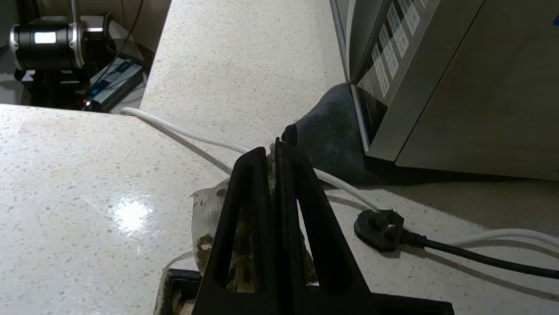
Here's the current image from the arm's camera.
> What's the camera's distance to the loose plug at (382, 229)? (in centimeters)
The camera is 36.1 cm from the loose plug at (382, 229).
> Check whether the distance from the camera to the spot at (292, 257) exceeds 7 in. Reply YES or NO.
NO
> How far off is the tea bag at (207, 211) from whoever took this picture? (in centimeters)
13.7 cm or so.
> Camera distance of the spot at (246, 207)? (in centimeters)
11.2 cm, roughly.
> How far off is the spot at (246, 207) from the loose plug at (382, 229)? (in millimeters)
They're about 271 mm apart.
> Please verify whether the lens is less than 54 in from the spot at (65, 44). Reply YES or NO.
YES
